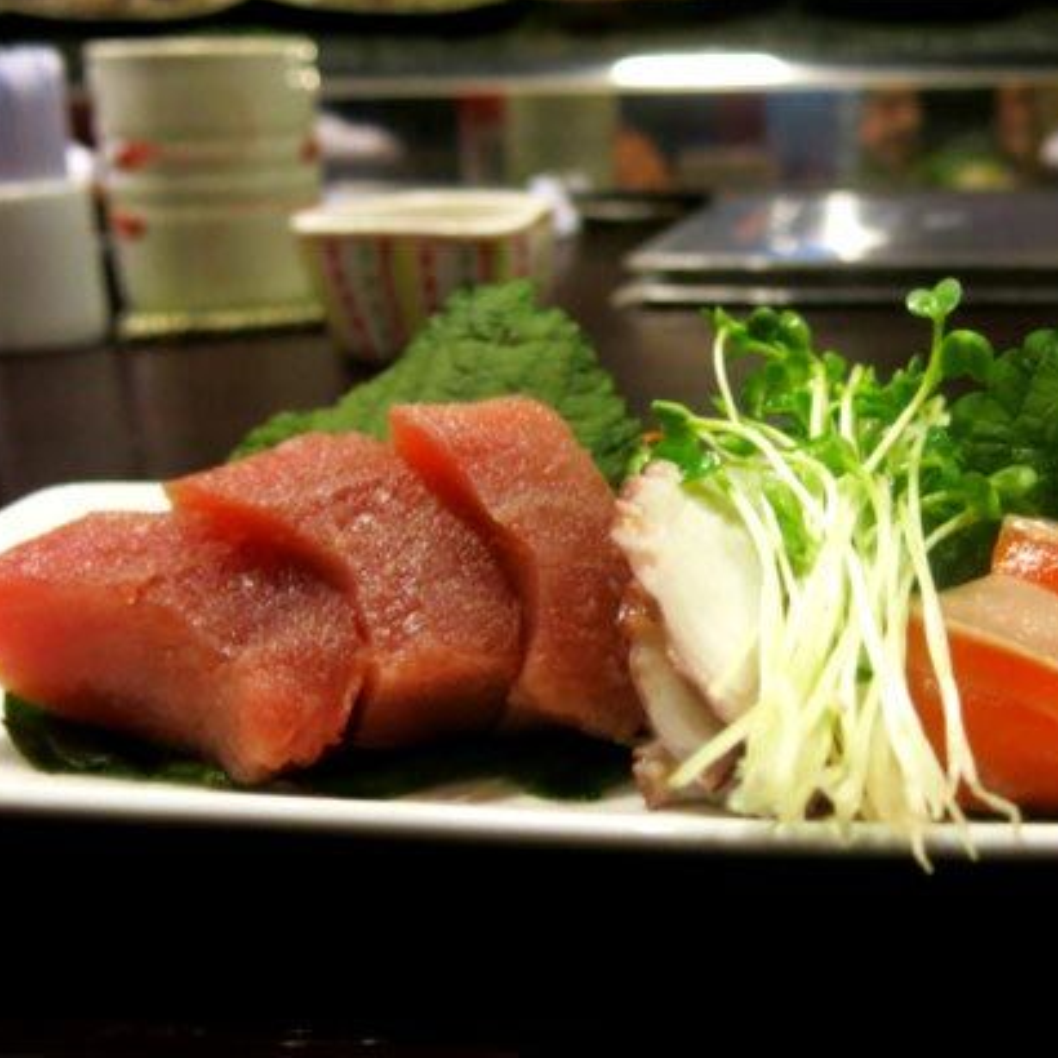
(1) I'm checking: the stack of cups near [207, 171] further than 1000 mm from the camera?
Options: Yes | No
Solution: No
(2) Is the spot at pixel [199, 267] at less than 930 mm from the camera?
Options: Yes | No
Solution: Yes
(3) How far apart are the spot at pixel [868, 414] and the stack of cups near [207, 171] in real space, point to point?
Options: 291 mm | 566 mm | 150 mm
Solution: 291 mm
